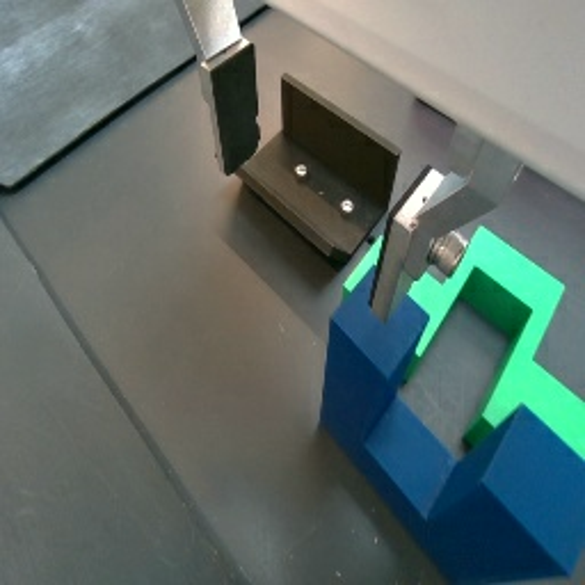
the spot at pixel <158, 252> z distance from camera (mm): 295
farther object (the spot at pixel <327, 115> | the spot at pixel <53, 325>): spot at pixel <327, 115>
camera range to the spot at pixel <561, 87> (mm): 55
